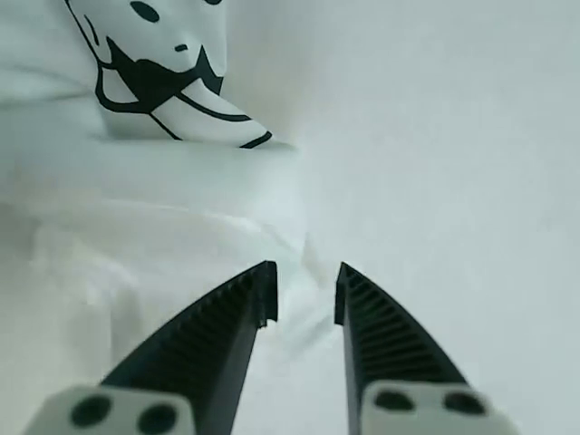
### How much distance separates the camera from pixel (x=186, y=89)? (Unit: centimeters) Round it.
Approximately 17 cm.

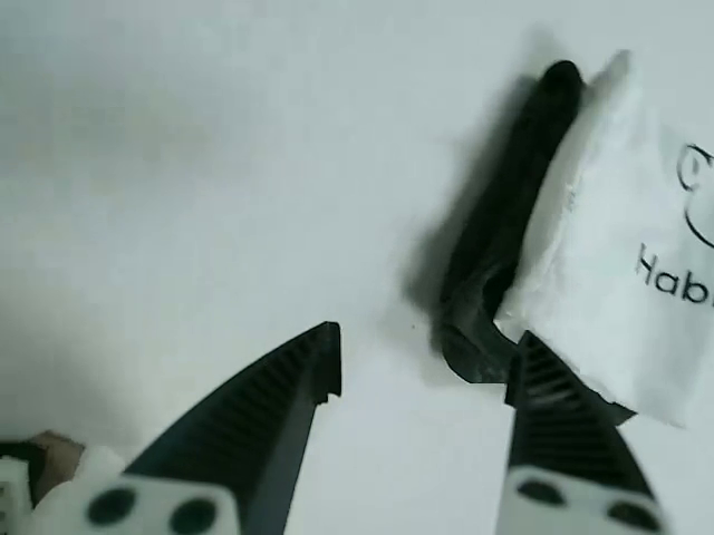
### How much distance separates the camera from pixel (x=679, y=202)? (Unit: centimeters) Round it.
Approximately 28 cm.

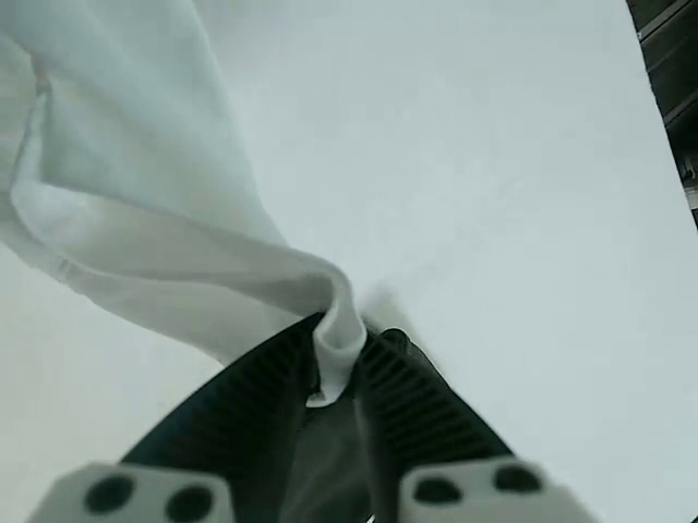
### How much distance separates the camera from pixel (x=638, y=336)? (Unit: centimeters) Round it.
Approximately 36 cm.

